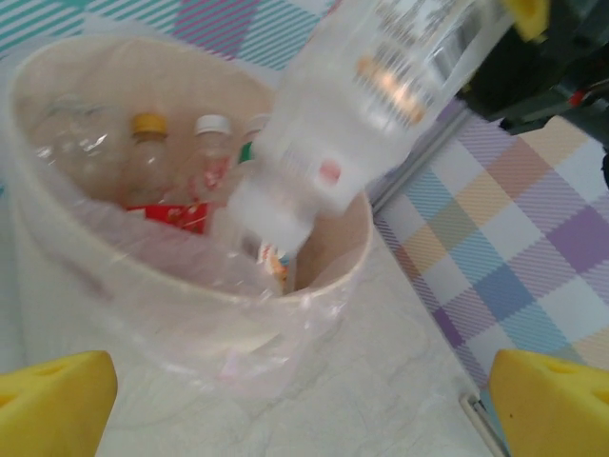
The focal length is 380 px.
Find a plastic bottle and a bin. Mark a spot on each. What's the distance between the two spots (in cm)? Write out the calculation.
Plastic bottle: pixel (382, 66), depth ≈ 13.9 cm
Bin: pixel (74, 275), depth ≈ 18.4 cm
Difference across the image ≈ 16.5 cm
Depth difference = 18.4 − 13.9 = 4.5 cm
Distance = √(difference across the image² + depth difference²) = √(16.5² + 4.5²) = 17.1 cm
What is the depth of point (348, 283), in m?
0.245
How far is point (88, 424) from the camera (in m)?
0.082
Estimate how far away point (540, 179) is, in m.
0.694
